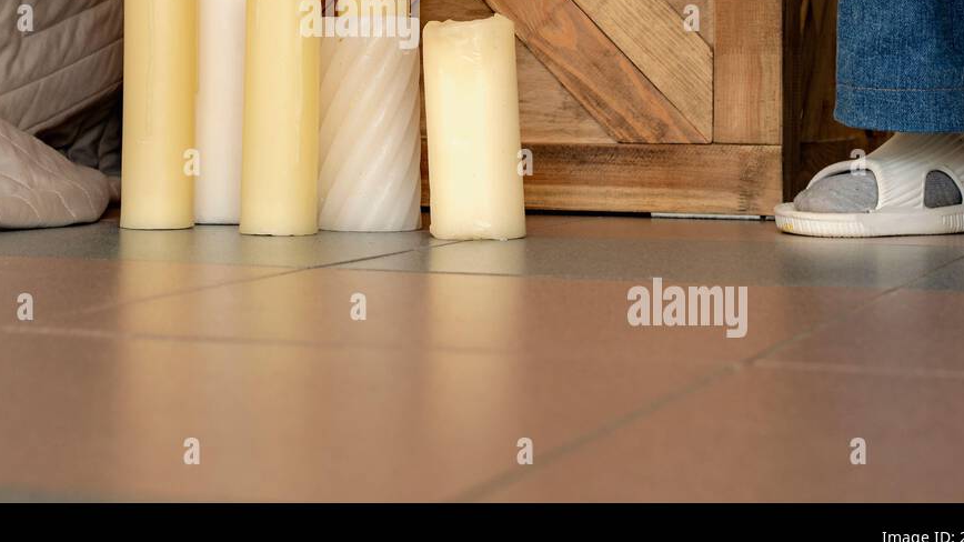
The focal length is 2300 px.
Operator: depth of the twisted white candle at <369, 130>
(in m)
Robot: 2.05
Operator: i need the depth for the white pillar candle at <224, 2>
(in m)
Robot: 2.09
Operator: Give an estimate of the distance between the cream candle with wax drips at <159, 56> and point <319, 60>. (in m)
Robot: 0.14
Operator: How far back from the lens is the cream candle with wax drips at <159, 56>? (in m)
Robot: 2.02
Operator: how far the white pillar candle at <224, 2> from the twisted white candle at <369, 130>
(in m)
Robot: 0.18
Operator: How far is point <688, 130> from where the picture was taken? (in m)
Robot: 2.22
